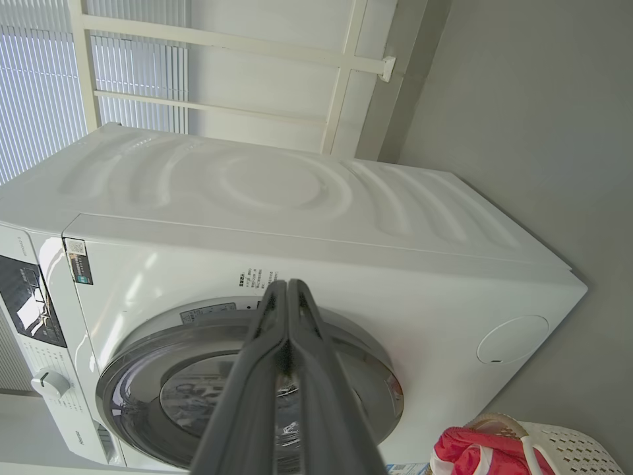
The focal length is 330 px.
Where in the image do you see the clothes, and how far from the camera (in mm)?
(475, 452), 456 mm

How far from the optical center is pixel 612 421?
0.45 metres

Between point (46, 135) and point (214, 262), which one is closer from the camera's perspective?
point (214, 262)

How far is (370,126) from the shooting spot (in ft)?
3.93

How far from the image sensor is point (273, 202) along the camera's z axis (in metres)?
0.50

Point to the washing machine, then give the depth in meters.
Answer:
(318, 198), 0.544 meters

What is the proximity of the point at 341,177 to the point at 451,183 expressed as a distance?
253mm

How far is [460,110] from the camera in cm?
86.1

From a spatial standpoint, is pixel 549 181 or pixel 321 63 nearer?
pixel 549 181

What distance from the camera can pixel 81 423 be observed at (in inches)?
21.18

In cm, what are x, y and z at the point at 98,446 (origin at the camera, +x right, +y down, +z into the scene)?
(-43.2, 42.0, 58.4)

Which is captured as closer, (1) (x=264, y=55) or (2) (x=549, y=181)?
(2) (x=549, y=181)

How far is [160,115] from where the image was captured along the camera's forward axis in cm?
112.1

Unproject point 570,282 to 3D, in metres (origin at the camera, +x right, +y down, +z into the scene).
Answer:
(0.343, 0.061, 0.473)

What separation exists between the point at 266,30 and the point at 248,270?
3.197 feet

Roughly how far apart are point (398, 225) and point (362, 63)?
792 millimetres

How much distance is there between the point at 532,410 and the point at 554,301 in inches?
8.60

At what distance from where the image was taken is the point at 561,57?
1.903 ft

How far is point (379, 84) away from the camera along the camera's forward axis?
115.5 cm
